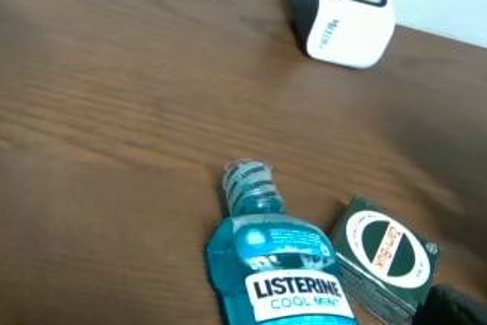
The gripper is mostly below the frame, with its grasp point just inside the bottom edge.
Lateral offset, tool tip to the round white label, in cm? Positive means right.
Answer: 12.3
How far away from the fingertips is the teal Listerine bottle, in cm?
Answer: 15.9
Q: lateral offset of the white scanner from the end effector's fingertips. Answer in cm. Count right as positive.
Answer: 15.7
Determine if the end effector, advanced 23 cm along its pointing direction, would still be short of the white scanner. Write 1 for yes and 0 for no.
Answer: 1
